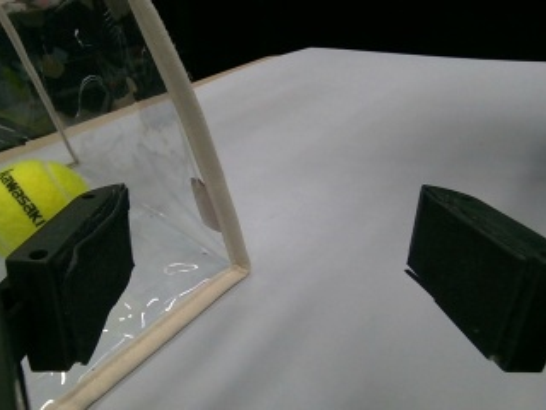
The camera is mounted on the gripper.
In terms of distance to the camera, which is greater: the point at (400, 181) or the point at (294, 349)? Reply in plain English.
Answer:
Looks like the point at (400, 181).
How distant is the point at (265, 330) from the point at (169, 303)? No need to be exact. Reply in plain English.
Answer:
0.06 metres or so.
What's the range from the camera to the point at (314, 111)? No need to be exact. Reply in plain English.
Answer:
The camera is 0.43 metres from the point at (314, 111).
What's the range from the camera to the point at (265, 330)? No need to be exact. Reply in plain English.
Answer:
0.18 metres or so.
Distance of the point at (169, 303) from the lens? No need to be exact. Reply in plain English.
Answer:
0.20 metres or so.
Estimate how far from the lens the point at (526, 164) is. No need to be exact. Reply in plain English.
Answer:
Roughly 0.30 metres.
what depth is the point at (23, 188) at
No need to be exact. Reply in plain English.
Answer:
Close to 0.19 metres.
